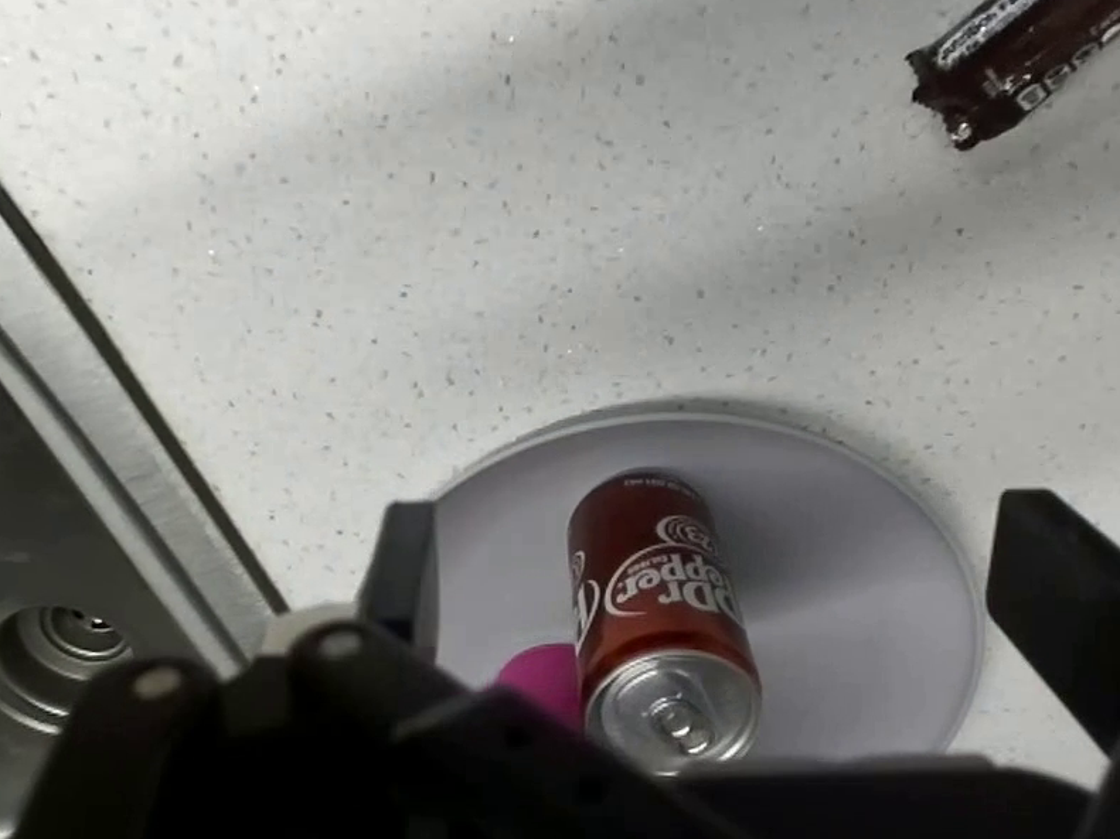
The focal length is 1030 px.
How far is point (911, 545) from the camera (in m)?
0.405
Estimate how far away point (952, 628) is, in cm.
42.7
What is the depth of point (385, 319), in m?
0.367
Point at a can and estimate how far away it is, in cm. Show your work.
Pixel: (671, 688)
Edges: (576, 630), (739, 612)
Size in the image = √((739 - 576)² + (630 - 612)²) = 164 px
Actual size ≈ 5.3 cm
Depth = focal length × actual size / size in the image = 1030 × 5.3 / 164 = 33.3 cm
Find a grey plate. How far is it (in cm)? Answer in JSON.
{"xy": [860, 599], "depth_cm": 42.7}
